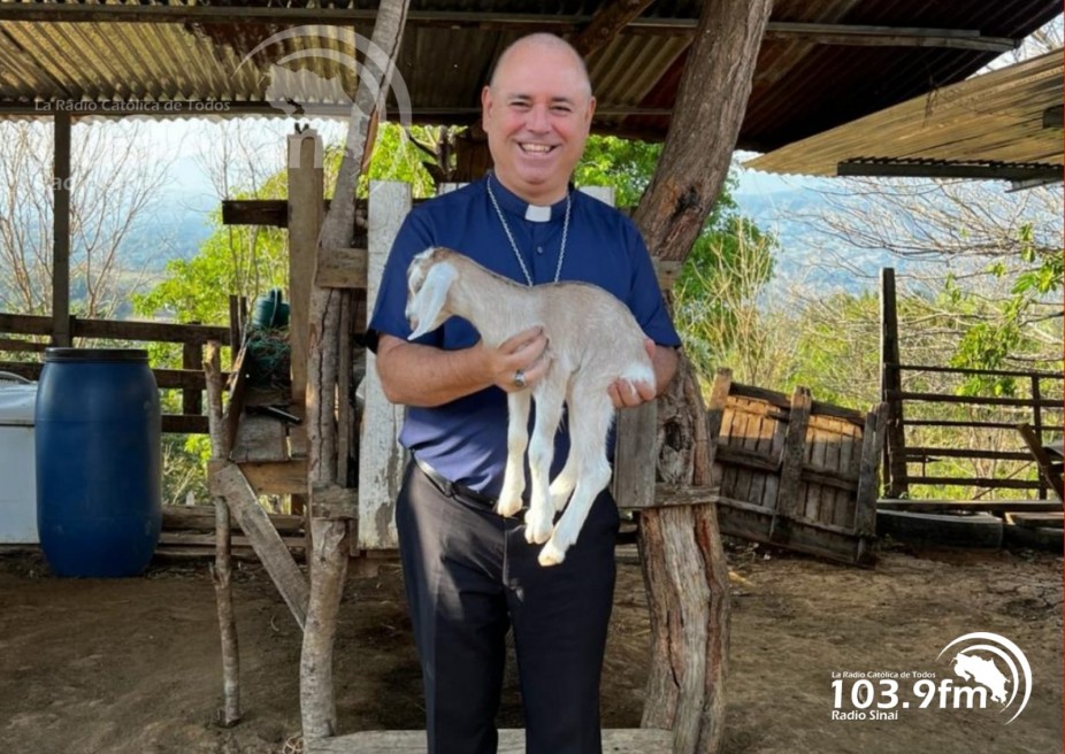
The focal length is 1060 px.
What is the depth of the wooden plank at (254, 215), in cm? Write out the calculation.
Edges: (221, 211), (288, 214)
Actual span ≈ 31.9 cm
Apparent span = √((288 − 221)² + (214 − 211)²) = 67 px
Depth = focal length × actual span ÷ apparent span = 1060 × 31.9 ÷ 67 = 504.7 cm
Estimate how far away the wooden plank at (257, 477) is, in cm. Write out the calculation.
Edges: (208, 476), (306, 476)
Actual span ≈ 38.7 cm
Apparent span = 306 − 208 = 98 px
Depth = focal length × actual span ÷ apparent span = 1060 × 38.7 ÷ 98 = 418.6 cm
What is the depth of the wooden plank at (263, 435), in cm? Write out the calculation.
Edges: (230, 454), (289, 454)
Actual span ≈ 23.4 cm
Apparent span = 289 − 230 = 59 px
Depth = focal length × actual span ÷ apparent span = 1060 × 23.4 ÷ 59 = 420.4 cm
